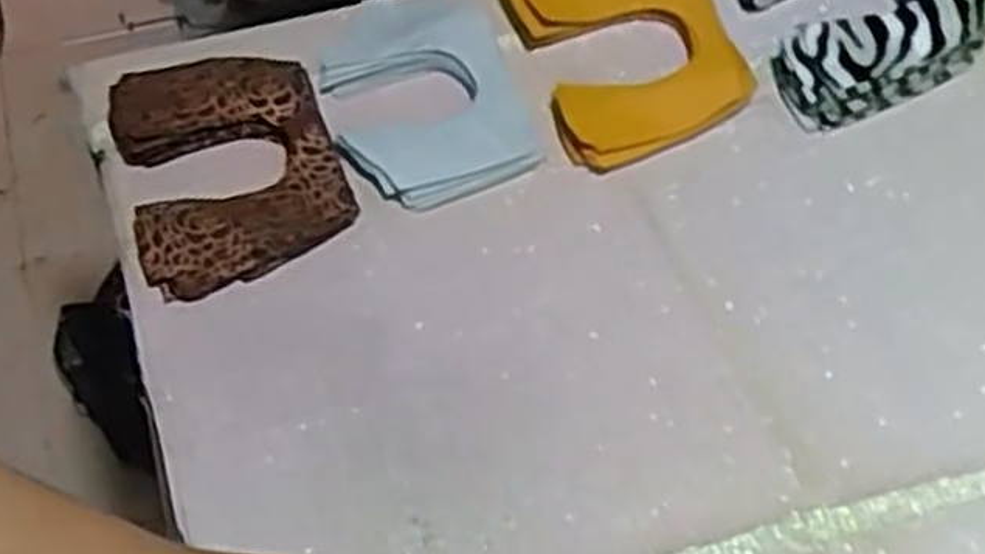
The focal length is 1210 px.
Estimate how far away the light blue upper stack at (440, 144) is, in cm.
78.5
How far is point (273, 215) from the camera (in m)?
0.75
